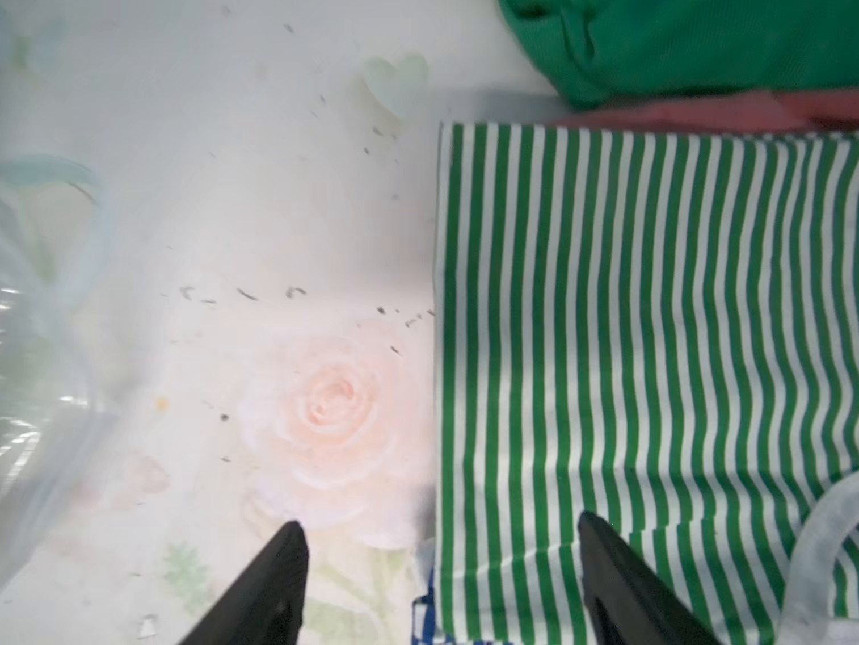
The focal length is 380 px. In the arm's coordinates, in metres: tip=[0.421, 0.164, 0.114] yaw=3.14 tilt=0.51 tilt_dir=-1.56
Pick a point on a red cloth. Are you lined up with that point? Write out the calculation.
Red cloth: pixel (835, 109)
Going straight down, the gripper lands at: (442, 452)
Offset right in the picture ≈ 0.182 m
Offset up in the picture ≈ 0.143 m
Picture right, in the arm's axes = (cos(yaw), sin(yaw)) = (cos(3.14), sin(3.14)) = (-1.000, 0.002)
Picture up, in the arm's axes = (-sin(yaw), cos(yaw)) = (-0.002, -1.000)
Move = offset right × picture right + offset up × picture up = 0.182 × (-1.000, 0.002) + 0.143 × (-0.002, -1.000) = (-0.182, -0.143) m
New position = tip + move = (0.421, 0.164) + (-0.182, -0.143) = (0.239, 0.021) m
Length of the move = √((-0.182)² + (-0.143)²) = 0.231 m
Lined up (within 0.02 m)? 0.231 ≥ 0.02, so no
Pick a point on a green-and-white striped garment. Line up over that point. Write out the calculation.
Green-and-white striped garment: pixel (706, 331)
Going straight down, the gripper lands at: (442, 452)
Offset right in the picture ≈ 0.115 m
Offset up in the picture ≈ 0.047 m
Picture right, in the arm's axes = (cos(yaw), sin(yaw)) = (cos(3.14), sin(3.14)) = (-1.000, 0.002)
Picture up, in the arm's axes = (-sin(yaw), cos(yaw)) = (-0.002, -1.000)
Move = offset right × picture right + offset up × picture up = 0.115 × (-1.000, 0.002) + 0.047 × (-0.002, -1.000) = (-0.115, -0.047) m
New position = tip + move = (0.421, 0.164) + (-0.115, -0.047) = (0.306, 0.117) m
Length of the move = √((-0.115)² + (-0.047)²) = 0.124 m
Already lined up (within 0.02 m)? 0.124 ≥ 0.02, so no
